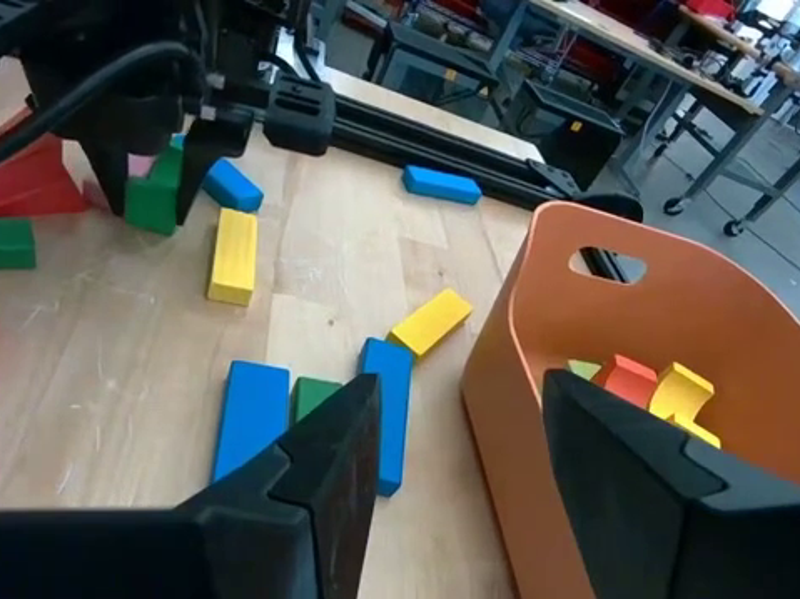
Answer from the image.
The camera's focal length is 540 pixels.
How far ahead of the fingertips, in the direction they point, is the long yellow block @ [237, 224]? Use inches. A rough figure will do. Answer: 10 in from the fingertips.
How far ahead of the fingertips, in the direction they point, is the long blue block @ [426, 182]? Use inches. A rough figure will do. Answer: 16 in from the fingertips.
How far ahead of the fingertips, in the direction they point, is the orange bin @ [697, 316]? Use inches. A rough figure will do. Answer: 9 in from the fingertips.
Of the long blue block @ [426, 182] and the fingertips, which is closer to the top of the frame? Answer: The long blue block @ [426, 182] is closer to the top edge than the fingertips.
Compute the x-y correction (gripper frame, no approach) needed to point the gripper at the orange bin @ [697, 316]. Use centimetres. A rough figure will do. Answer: Aligning the claw with the orange bin @ [697, 316] in the gripper frame takes 18 cm to the right and 8 cm down.
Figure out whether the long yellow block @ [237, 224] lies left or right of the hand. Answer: Confirmed: left.
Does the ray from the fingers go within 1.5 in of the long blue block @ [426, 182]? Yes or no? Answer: yes
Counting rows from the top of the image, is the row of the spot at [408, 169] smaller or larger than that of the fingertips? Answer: The row number is smaller for the spot at [408, 169].
